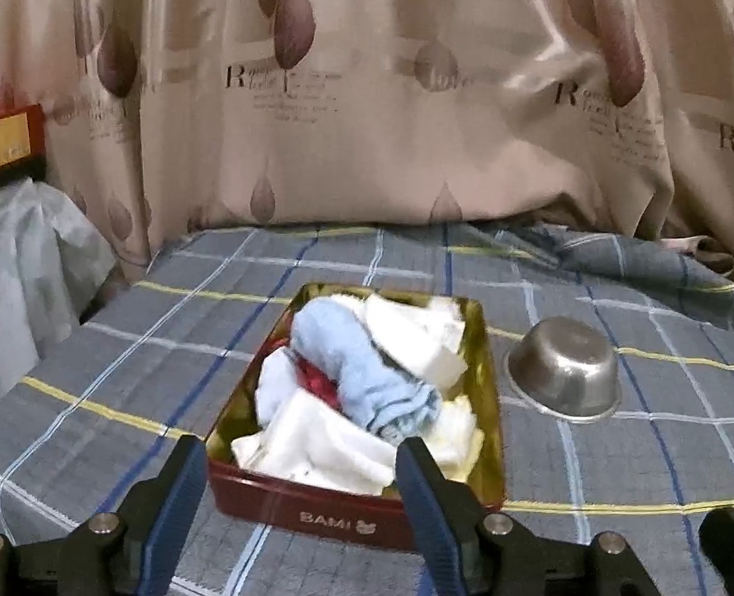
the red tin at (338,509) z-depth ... 198 mm
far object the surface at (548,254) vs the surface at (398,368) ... The surface at (548,254)
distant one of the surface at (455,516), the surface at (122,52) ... The surface at (122,52)
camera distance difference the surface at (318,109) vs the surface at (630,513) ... 303 mm
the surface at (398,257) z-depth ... 581 mm
